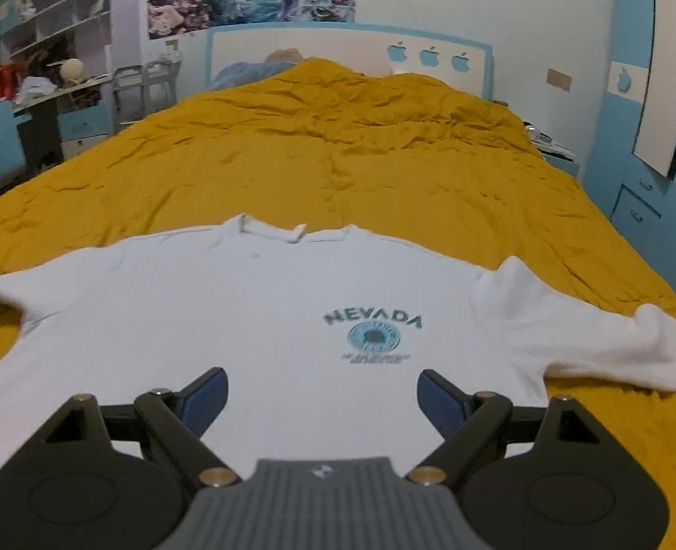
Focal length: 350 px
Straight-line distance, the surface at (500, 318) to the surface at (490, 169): 0.600 meters.
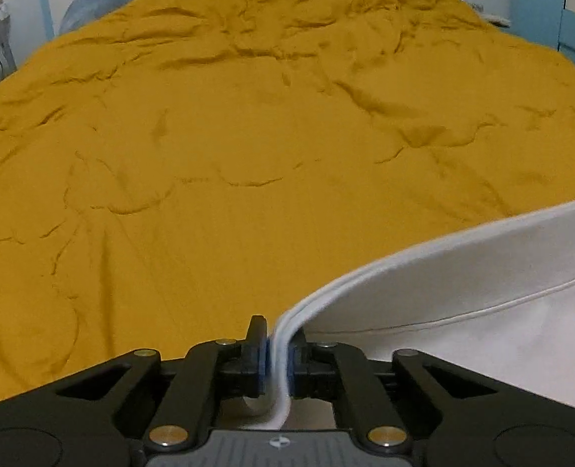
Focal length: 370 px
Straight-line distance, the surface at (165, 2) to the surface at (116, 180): 0.844 meters.
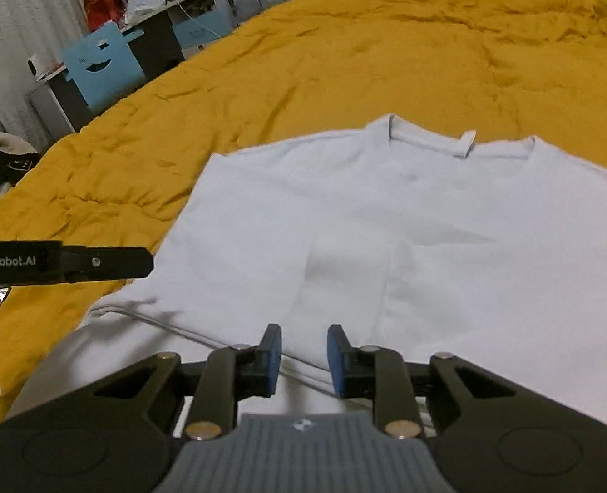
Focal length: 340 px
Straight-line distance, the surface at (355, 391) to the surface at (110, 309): 0.217 meters.
